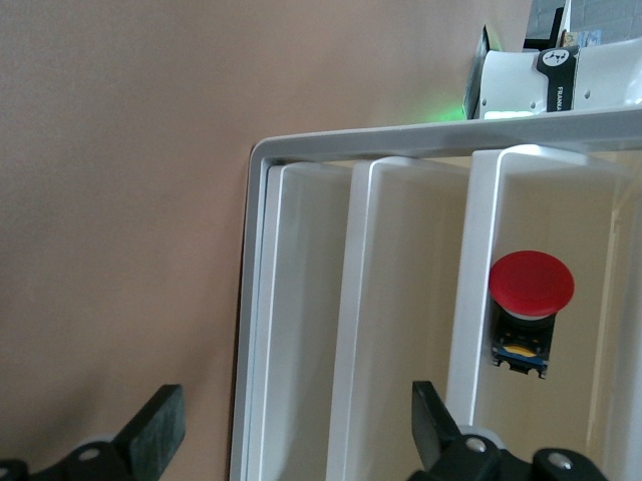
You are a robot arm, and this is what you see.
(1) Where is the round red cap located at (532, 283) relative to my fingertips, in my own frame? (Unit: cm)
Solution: Right by 11.4 centimeters, up by 4.0 centimeters, forward by 3.2 centimeters
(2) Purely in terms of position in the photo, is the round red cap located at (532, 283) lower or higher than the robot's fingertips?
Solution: Higher
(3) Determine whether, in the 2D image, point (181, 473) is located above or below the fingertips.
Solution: Below
